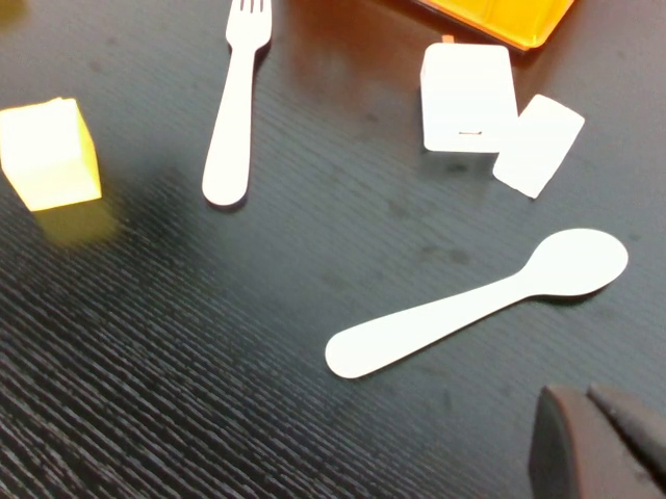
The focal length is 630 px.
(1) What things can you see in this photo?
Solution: A white fork, a white spoon, a yellow cube, a white block, a flat white rectangular piece, part of an orange container and a dark gripper part are in view on a dark surface.
(2) How far away from the viewer does the spot at (463,255) sit?
Solution: Estimated at 324mm.
(3) i need the depth for the spot at (29,379)
Solution: Looks like 281mm.
(4) Estimate how far from the lens the spot at (97,44) is.
Solution: It's about 380mm away.
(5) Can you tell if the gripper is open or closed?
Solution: No, only a dark part at the lower right edge is visible, so it's not clear whether the gripper is open or closed.
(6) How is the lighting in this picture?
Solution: Bright, with overexposed highlights.
(7) Can you tell how far the spoon seen at (468,306) is from the camera?
Solution: The spoon seen at (468,306) sits about 307mm away.
